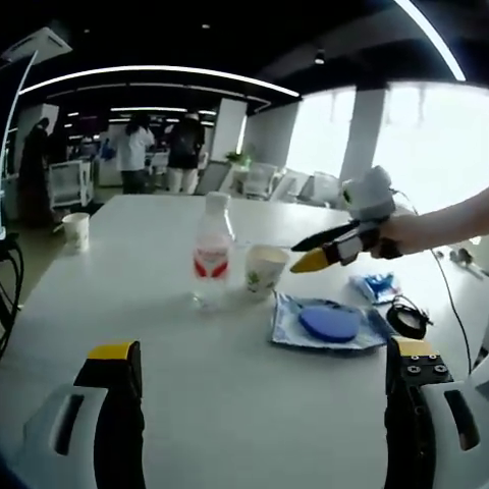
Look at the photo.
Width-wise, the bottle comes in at forty-six millimetres.
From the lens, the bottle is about two hundred seventy-five millimetres away.
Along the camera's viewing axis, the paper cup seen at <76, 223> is three hundred forty-seven millimetres out.
